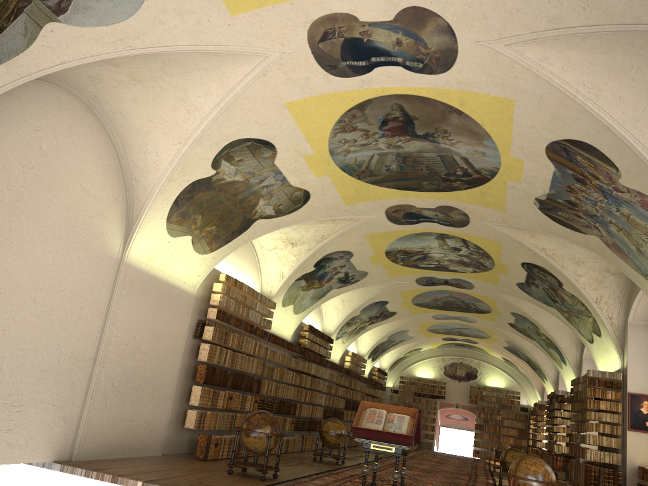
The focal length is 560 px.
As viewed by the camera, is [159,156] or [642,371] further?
[642,371]

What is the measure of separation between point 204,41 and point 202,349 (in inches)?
330

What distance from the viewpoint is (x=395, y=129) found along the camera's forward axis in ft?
38.6

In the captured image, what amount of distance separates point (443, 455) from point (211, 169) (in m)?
27.6

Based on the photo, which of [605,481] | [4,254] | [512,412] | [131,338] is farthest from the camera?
[512,412]

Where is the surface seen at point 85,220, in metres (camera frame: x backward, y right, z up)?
(-10.81, -4.59, 0.65)

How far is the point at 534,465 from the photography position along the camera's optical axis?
428 inches

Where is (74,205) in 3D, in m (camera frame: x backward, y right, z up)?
(-10.50, -4.67, 0.91)

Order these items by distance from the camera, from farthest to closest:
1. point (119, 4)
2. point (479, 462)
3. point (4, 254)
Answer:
point (479, 462) → point (4, 254) → point (119, 4)

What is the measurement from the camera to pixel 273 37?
909cm

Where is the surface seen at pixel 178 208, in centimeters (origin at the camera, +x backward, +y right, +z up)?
(-1252, -324, 102)

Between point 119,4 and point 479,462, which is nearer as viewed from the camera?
point 119,4

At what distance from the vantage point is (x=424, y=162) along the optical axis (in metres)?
13.1

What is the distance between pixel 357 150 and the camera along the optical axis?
1279 centimetres

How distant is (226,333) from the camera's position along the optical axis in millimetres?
15385

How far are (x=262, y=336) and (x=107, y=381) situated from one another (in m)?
6.72

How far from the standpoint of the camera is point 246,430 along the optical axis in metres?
12.3

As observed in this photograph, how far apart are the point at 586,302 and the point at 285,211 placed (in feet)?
30.0

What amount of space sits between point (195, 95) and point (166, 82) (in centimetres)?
54

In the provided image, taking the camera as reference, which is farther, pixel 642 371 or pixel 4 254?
pixel 642 371

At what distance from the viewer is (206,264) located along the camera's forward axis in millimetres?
14726

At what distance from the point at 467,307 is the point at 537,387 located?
1398 centimetres

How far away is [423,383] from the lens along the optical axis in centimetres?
4080
